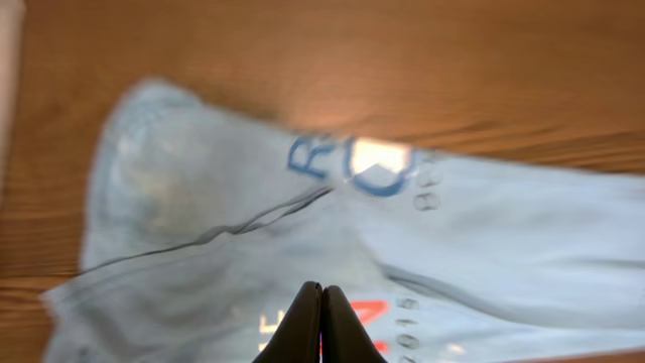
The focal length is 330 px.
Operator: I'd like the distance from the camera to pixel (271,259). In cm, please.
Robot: Measured from the camera, pixel (271,259) is 25.0 cm away.
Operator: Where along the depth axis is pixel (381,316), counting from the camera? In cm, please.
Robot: The depth of pixel (381,316) is 27.0 cm.
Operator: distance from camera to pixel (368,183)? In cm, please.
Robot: The z-distance from the camera to pixel (368,183) is 26.1 cm.
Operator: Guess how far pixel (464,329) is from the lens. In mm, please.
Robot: In this image, the depth of pixel (464,329) is roughly 286 mm.
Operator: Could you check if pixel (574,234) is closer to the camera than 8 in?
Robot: No.
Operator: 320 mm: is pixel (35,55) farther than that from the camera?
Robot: No.
